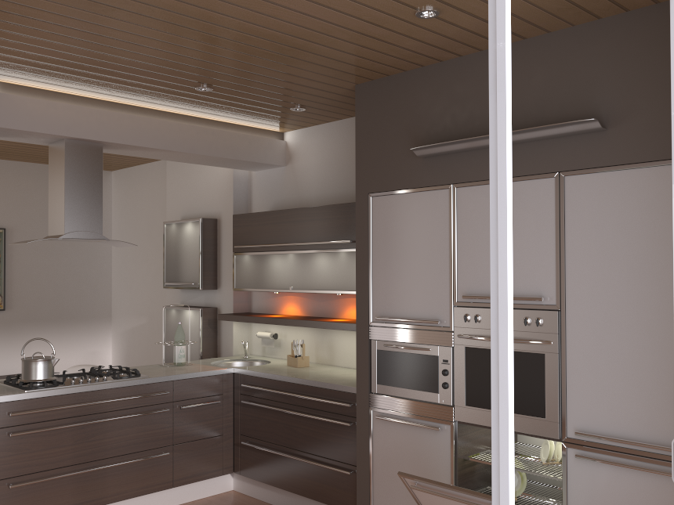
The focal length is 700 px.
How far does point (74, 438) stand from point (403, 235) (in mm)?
2317

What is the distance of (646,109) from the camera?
2.89 meters

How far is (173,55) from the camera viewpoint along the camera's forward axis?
356 cm

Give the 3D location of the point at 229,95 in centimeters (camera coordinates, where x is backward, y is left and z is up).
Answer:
(-436, 67, 98)

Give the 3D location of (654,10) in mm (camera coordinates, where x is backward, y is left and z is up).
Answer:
(-2874, -1315, 1004)

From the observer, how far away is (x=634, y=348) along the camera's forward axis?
2.91 metres

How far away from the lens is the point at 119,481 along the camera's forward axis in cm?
438

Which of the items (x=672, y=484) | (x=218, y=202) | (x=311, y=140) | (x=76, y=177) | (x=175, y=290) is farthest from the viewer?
(x=175, y=290)

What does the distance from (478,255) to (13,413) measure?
2.72 meters

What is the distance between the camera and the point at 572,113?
3125 mm

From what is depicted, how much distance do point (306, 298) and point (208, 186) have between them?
1.45 m

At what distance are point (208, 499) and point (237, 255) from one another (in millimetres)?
1797

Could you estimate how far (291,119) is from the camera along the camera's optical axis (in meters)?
5.04

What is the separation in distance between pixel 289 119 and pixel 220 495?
275cm

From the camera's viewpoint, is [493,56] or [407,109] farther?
[407,109]

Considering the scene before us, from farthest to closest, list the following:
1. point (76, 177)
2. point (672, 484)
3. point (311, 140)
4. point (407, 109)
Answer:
point (311, 140) > point (76, 177) > point (407, 109) > point (672, 484)

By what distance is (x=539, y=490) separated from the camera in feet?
12.7

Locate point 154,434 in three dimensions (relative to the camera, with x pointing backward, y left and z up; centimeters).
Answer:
(-456, 120, -119)

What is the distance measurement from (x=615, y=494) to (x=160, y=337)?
4861mm

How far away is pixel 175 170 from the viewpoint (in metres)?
6.40

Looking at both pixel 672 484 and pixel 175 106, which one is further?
pixel 175 106

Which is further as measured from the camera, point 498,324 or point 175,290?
point 175,290

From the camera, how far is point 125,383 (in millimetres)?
4425
